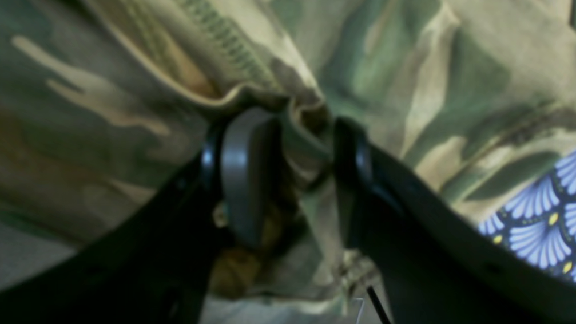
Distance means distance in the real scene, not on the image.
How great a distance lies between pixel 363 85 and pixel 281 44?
3.0 cm

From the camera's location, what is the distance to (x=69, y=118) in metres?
0.087

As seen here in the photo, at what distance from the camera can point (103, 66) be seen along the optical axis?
0.083 meters

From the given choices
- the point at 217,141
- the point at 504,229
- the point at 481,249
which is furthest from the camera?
the point at 504,229

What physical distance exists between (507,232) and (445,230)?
11.5cm

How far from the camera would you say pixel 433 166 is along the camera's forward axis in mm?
109

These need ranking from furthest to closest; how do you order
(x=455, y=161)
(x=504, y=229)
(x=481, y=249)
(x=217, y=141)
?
1. (x=504, y=229)
2. (x=455, y=161)
3. (x=217, y=141)
4. (x=481, y=249)

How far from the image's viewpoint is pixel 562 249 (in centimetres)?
15.3

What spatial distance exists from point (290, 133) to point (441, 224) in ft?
0.162

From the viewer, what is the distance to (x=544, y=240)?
0.494 feet

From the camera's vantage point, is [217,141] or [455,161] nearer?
[217,141]

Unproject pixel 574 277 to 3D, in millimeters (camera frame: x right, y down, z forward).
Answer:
(154, 62, 161)

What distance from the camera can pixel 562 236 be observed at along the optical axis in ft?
0.495

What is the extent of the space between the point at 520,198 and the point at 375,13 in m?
0.115

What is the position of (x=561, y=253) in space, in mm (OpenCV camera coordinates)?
(139, 47, 154)

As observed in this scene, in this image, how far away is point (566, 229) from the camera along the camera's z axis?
15.0cm

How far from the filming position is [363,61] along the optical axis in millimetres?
97

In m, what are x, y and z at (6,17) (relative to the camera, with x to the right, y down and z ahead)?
(-0.076, -0.039, 0.085)

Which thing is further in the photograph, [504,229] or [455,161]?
[504,229]

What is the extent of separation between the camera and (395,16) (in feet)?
0.307

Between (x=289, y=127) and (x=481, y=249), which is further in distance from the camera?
(x=289, y=127)

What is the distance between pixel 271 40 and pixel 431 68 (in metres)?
0.052

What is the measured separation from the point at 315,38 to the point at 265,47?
0.017 meters
